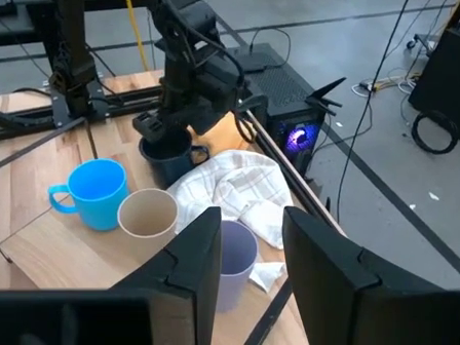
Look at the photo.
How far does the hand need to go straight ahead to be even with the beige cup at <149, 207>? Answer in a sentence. The beige cup at <149, 207> is 34.2 cm ahead.
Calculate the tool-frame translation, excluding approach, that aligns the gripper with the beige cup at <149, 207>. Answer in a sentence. Go 12.3 cm to the left and 17.9 cm down.
